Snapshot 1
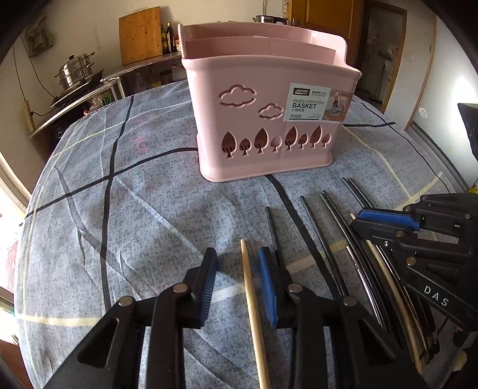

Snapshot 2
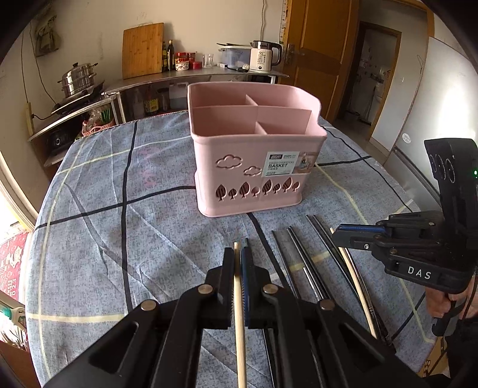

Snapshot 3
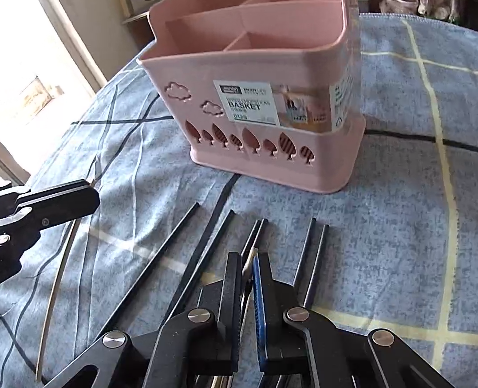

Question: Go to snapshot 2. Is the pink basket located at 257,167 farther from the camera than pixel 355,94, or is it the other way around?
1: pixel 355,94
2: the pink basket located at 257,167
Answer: 1: pixel 355,94

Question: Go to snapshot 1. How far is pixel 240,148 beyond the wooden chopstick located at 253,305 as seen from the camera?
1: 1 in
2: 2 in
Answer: 2: 2 in

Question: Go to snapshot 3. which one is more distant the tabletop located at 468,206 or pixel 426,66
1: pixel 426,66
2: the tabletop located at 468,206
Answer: 1: pixel 426,66

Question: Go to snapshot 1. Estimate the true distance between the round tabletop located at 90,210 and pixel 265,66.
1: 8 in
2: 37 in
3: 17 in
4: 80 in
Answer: 1: 8 in

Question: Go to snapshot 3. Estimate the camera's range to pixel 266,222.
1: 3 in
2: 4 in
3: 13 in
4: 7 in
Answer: 4: 7 in

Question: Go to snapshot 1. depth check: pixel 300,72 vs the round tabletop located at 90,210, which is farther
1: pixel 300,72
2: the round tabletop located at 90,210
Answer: 2: the round tabletop located at 90,210

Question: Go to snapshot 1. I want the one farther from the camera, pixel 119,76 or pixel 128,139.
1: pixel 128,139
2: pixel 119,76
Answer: 2: pixel 119,76

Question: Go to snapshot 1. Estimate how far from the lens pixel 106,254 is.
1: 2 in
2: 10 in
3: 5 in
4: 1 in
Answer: 3: 5 in

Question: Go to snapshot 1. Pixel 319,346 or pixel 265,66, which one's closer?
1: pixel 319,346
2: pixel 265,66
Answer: 1: pixel 319,346

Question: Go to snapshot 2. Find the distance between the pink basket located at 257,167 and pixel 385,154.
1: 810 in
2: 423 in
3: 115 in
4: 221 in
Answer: 3: 115 in

